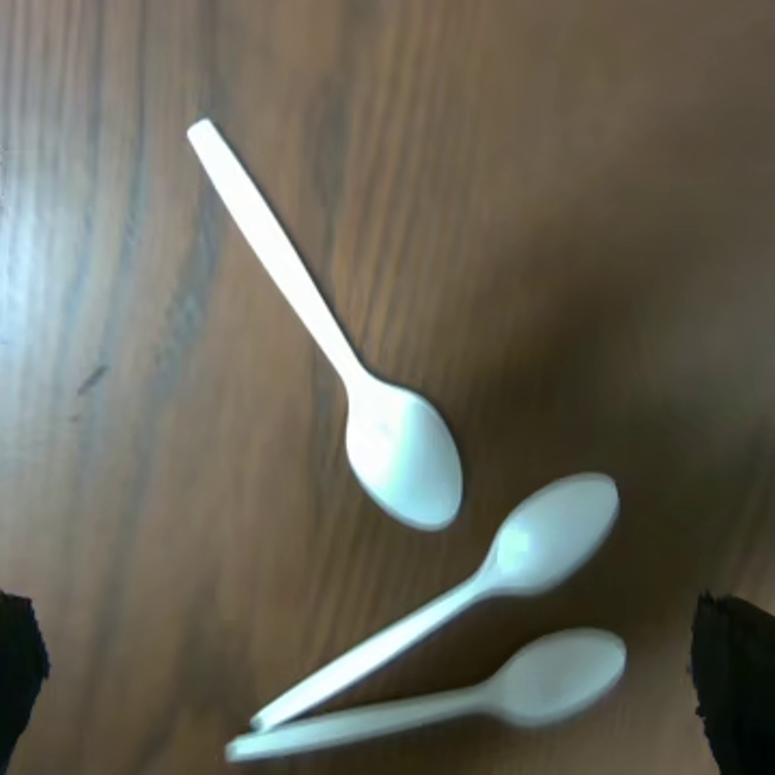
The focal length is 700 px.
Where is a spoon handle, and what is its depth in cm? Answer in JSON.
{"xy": [235, 186], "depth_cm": 23.2}
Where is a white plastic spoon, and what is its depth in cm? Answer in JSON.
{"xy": [565, 668], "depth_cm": 29.2}
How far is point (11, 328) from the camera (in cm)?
22.6
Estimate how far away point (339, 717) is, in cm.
27.5
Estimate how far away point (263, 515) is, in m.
0.255
